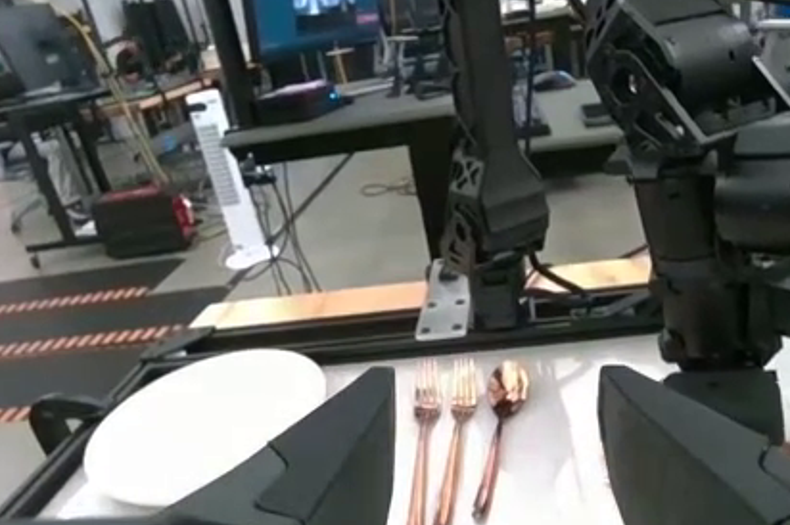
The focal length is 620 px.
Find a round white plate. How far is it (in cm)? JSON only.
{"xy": [209, 424], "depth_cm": 54.9}
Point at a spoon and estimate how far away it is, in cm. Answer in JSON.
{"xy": [503, 410], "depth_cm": 49.9}
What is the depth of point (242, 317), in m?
0.762
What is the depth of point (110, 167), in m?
4.057
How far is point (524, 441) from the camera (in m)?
0.470
